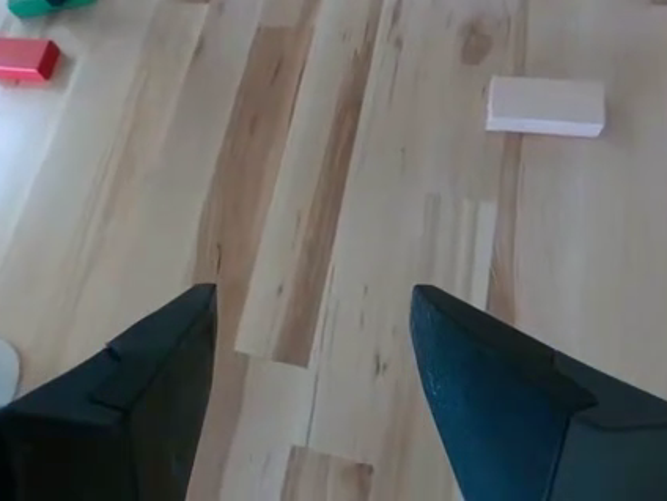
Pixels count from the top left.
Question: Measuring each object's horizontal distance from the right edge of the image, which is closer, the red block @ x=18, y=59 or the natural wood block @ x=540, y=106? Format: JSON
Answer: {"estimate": "the natural wood block"}

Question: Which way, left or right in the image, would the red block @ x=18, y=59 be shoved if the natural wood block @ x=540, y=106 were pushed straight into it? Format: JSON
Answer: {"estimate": "left"}

